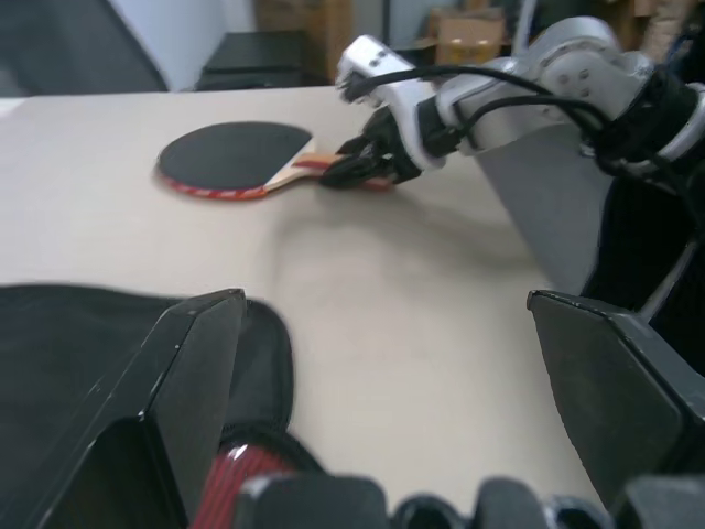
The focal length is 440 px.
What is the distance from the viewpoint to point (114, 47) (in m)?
0.86

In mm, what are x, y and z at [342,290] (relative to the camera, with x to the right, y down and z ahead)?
(-7, 16, 315)

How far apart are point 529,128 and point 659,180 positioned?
0.318ft

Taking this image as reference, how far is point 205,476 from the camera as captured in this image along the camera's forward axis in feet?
0.25

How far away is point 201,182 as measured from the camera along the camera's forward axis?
1.375 ft

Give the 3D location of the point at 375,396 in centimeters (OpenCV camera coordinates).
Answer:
(1.3, 7.3, 24.8)

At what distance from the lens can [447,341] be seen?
11.02 inches

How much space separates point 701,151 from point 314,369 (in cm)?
28.9

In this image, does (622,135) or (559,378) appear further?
(622,135)

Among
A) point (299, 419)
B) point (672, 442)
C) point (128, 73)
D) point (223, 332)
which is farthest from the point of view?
point (128, 73)

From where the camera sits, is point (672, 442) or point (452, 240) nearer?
point (672, 442)

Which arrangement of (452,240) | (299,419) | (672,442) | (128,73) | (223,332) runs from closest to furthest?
(672,442) < (223,332) < (299,419) < (452,240) < (128,73)

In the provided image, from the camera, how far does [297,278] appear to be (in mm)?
325

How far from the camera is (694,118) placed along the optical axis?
0.27 meters

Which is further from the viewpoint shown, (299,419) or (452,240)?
(452,240)

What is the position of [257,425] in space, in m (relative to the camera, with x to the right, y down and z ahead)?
(-0.048, 0.080, 0.218)

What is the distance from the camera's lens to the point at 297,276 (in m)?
0.33

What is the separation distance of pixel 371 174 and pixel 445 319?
156 mm

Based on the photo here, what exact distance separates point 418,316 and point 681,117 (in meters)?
0.21

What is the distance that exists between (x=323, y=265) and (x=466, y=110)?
15.6 centimetres

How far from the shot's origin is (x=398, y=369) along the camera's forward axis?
0.862 feet

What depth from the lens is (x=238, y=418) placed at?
0.23 metres

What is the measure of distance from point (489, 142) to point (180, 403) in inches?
12.34
